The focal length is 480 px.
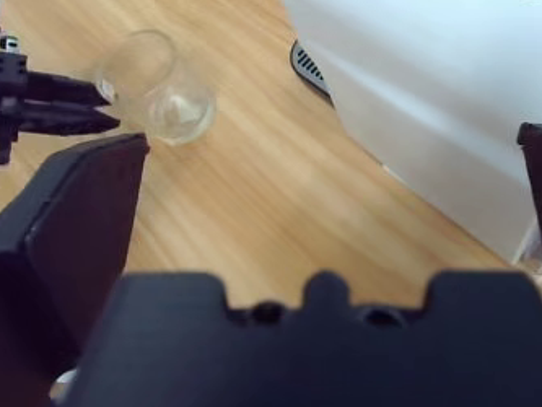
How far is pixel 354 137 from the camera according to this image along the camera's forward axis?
405mm

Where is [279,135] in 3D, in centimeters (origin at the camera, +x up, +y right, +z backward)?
(6.1, 0.7, -43.6)

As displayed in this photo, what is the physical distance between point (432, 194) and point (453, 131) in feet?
0.387

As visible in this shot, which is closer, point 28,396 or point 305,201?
point 28,396

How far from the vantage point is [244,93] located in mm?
465

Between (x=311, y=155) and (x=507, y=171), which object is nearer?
(x=507, y=171)

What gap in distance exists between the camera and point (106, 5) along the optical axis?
0.572 metres

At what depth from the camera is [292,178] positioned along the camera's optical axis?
1.371ft

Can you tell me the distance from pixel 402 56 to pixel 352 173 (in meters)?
0.186

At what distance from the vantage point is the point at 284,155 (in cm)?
42.8

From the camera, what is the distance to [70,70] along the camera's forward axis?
1.807 ft

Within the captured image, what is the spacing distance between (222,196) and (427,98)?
0.240 m

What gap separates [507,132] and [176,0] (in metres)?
0.444

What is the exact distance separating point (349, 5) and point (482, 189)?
0.125 metres

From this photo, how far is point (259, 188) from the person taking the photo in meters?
0.425

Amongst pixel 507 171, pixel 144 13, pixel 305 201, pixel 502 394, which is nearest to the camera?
pixel 502 394

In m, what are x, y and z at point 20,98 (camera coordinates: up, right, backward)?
(0.081, -0.191, -0.388)

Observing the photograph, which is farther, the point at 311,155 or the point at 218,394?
the point at 311,155

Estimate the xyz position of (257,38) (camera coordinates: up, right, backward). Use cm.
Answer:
(16.8, -1.4, -48.4)

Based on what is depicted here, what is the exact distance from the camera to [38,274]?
3.14 inches

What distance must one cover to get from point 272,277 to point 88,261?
30.5 centimetres

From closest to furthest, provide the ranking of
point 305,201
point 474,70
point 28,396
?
point 28,396 → point 474,70 → point 305,201

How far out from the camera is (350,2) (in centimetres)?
22.5
